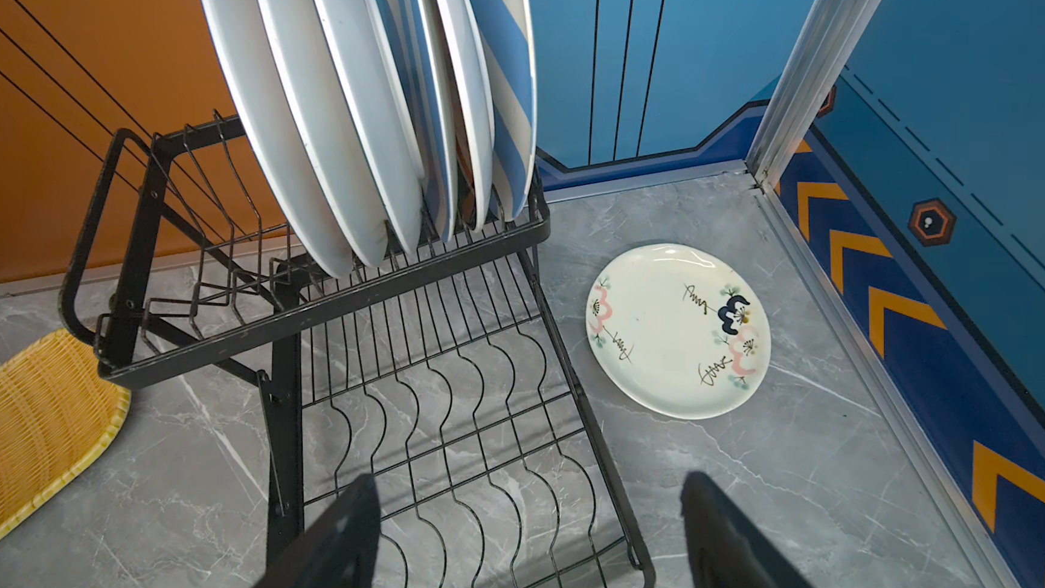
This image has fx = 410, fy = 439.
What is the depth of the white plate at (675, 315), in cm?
48.5
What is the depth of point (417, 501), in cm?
39.8
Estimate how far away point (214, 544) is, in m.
0.391
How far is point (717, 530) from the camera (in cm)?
7.7
